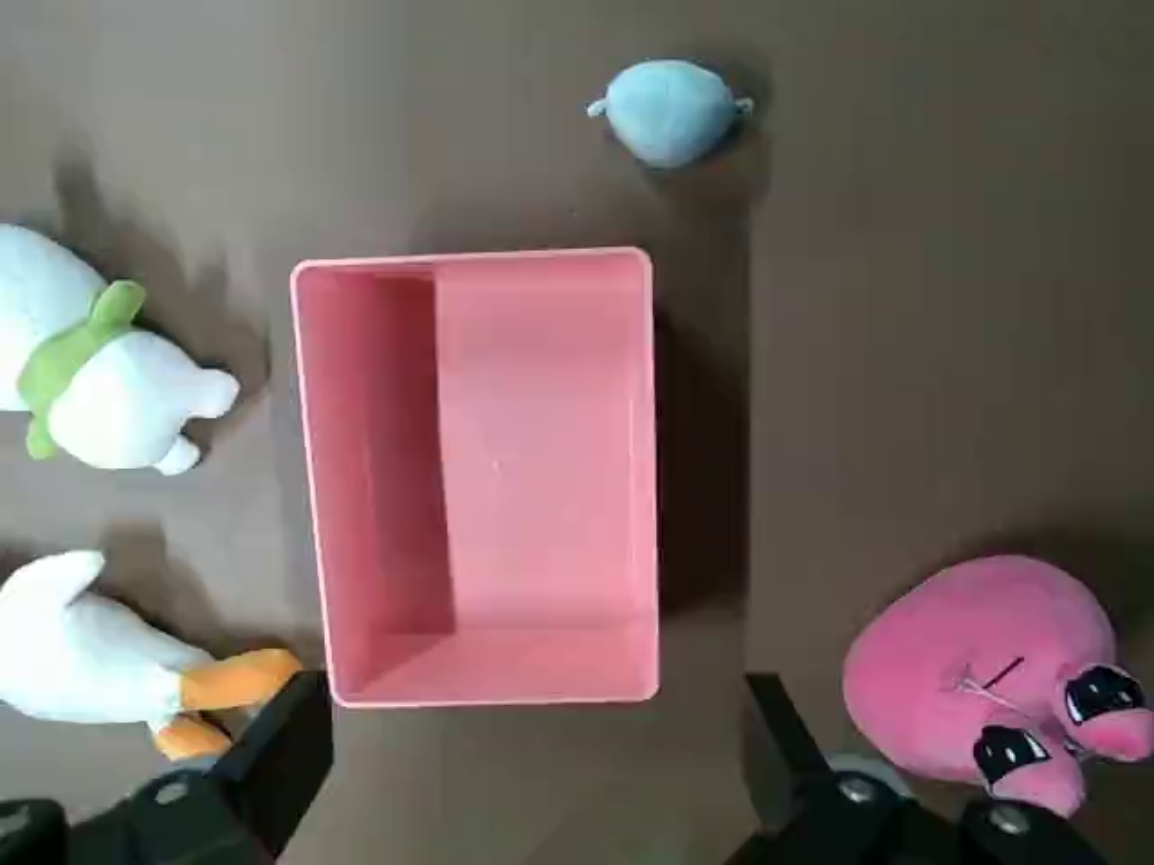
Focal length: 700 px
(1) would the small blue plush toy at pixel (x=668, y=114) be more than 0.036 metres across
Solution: yes
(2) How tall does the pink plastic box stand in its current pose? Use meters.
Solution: 0.092 metres
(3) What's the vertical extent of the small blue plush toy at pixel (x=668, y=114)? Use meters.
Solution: 0.062 metres
